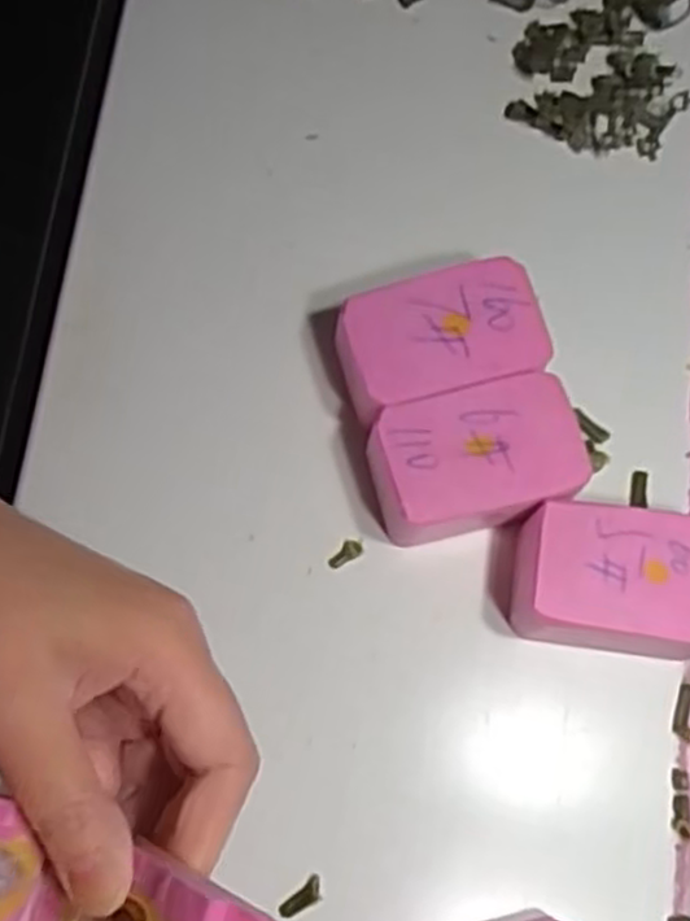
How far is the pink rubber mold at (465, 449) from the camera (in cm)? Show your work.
Edges: (373, 488), (583, 434)
Actual size ≈ 7.9 cm
Size in pixels = √((583 - 373)² + (488 - 434)²) = 217 px
Focal length ≈ 900 px
Depth = focal length · actual size / size in pixels = 900 · 7.9 / 217 = 32.8 cm
